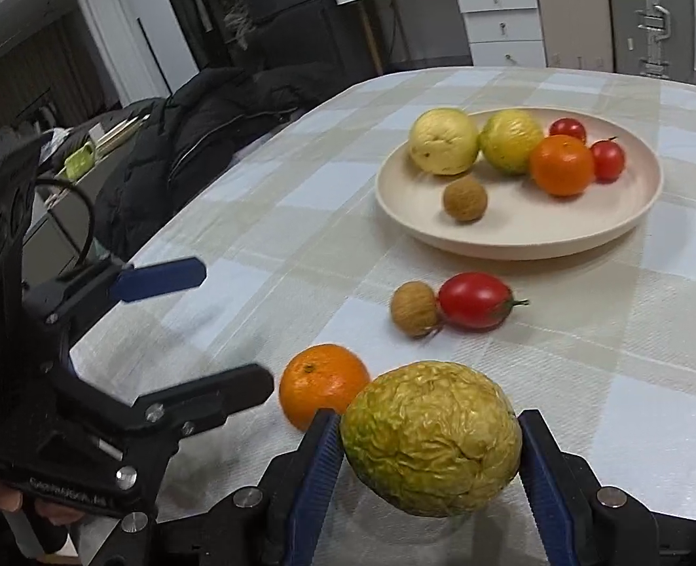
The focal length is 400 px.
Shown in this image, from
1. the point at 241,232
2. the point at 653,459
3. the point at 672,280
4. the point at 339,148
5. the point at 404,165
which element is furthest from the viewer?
the point at 339,148

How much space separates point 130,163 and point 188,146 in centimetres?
15.0

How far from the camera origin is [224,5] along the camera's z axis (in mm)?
2210

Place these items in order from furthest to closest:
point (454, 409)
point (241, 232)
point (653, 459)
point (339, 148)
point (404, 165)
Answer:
point (339, 148) > point (241, 232) > point (404, 165) > point (653, 459) > point (454, 409)

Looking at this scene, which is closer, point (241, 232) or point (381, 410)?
point (381, 410)

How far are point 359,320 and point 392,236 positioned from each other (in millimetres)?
75

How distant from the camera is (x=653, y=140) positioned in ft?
0.89

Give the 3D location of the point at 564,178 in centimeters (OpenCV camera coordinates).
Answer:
(13.5, -7.1, 22.5)

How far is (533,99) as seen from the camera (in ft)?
1.29

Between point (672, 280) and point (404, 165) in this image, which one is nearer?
point (672, 280)

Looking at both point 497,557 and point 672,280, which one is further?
point 672,280

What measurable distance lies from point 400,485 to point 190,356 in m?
0.21

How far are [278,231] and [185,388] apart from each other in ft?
0.69

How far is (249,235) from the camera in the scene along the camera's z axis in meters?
0.35

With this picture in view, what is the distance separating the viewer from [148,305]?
337mm

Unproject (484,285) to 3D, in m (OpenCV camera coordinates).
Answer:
(0.065, 0.001, 0.183)

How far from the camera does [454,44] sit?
6.376 ft

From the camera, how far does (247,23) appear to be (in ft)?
7.30

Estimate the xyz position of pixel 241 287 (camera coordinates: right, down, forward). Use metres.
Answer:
(-0.080, 0.003, 0.297)

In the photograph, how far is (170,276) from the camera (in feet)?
0.79

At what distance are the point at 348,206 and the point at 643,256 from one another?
0.22 metres

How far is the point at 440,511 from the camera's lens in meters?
0.09

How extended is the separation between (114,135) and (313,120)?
3.650 ft
